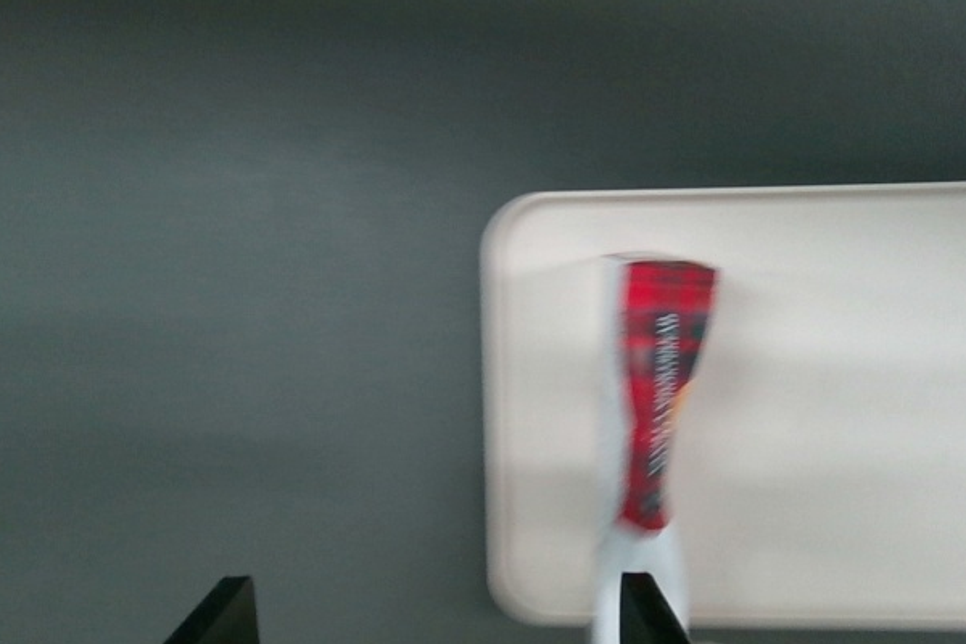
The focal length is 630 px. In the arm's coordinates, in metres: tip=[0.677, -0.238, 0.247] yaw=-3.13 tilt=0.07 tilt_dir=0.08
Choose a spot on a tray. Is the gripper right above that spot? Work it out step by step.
Tray: pixel (862, 469)
Spot straight below the gripper: (482, 402)
Offset right in the image ≈ 0.227 m
Offset up in the image ≈ -0.040 m
Image right, in the arm's axes = (cos(yaw), sin(yaw)) = (cos(-3.13), sin(-3.13)) = (-1.000, -0.012)
Image up, in the arm's axes = (-sin(yaw), cos(yaw)) = (0.012, -1.000)
Move = offset right * image right + offset up * image up = 0.227 * (-1.000, -0.012) + (-0.040) * (0.012, -1.000) = (-0.227, 0.037) m
Target = tip + move = (0.677, -0.238) + (-0.227, 0.037) = (0.450, -0.201) m
Length of the move = sqrt((-0.227)^2 + 0.037^2) = 0.230 m
Lined up (within 0.02 m)? 0.230 >= 0.02, so no
